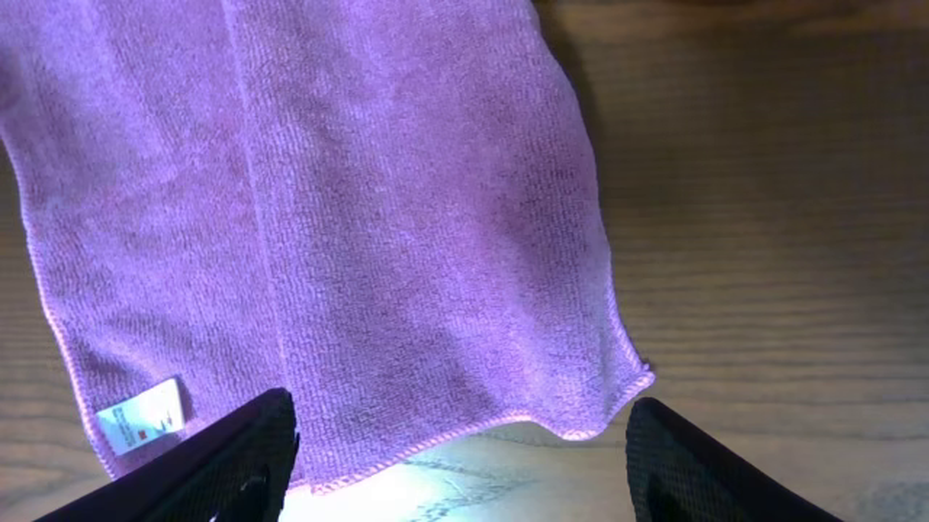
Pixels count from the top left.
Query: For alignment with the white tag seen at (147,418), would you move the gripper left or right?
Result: Horizontally, the white tag seen at (147,418) is offset from the gripper to the left.
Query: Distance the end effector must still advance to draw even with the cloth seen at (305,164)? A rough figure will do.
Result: The fingertips would draw even with the cloth seen at (305,164) after a forward move of 11 cm.
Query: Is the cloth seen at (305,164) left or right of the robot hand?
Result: Aligning the TCP with the cloth seen at (305,164) requires a shift to the left.
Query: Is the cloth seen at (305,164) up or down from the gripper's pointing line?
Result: For pointing at the cloth seen at (305,164), the required vertical shift in the gripper frame is up.
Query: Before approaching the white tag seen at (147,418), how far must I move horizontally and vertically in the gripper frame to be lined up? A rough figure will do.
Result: To center the white tag seen at (147,418) on the tool axis, the gripper moves 13 cm to the left and 7 cm down.
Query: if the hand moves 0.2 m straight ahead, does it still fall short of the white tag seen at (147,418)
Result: no
